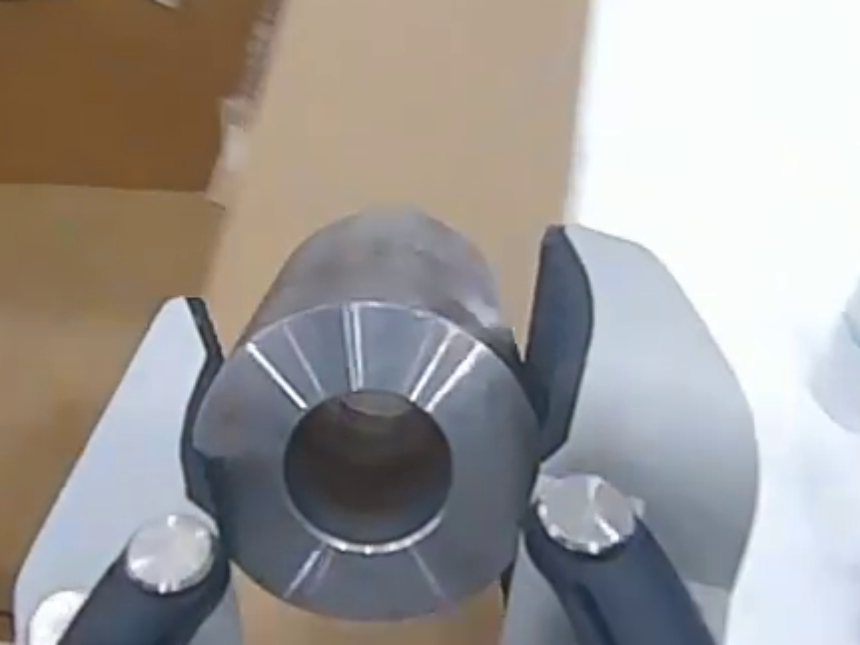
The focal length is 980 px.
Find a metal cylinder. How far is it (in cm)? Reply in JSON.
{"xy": [368, 428], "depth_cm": 11.6}
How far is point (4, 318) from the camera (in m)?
0.47
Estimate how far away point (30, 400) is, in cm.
44.9
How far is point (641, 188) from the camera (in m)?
0.43
